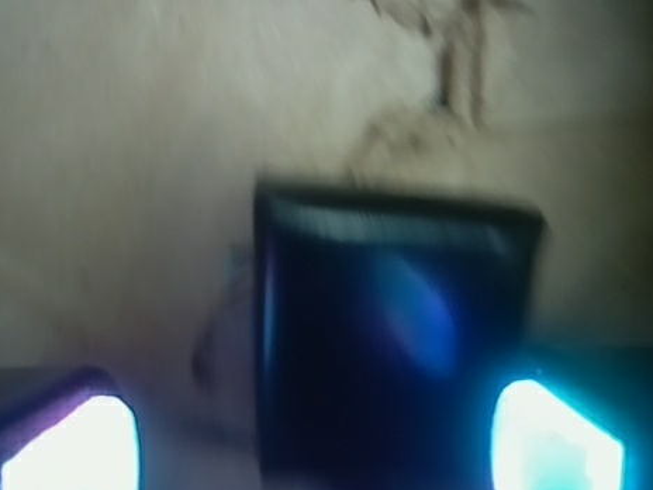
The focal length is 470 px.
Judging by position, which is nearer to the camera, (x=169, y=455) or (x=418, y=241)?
(x=418, y=241)

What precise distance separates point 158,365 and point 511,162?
0.081 metres

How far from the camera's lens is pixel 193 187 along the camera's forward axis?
8.7 centimetres

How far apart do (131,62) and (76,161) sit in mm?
21

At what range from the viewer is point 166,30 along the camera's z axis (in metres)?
0.081

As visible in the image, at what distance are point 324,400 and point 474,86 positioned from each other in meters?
0.062

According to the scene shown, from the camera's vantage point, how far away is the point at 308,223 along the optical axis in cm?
7.0

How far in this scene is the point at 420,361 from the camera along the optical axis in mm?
75

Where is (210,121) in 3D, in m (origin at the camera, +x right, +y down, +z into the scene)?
(-0.022, -0.023, 0.085)

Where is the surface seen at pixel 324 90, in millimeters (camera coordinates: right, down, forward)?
(0, -29, 86)

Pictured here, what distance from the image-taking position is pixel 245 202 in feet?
0.291

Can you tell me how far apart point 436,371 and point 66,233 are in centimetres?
7.3

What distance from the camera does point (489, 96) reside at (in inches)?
3.40

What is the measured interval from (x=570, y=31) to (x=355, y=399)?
0.077 m

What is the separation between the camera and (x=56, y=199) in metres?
0.085

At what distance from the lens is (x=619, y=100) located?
0.089 metres

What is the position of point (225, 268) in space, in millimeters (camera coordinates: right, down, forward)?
(-20, 5, 91)

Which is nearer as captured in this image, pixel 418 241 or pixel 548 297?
pixel 418 241

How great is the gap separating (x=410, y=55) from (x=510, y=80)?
0.063ft

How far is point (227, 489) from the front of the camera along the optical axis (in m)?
0.099
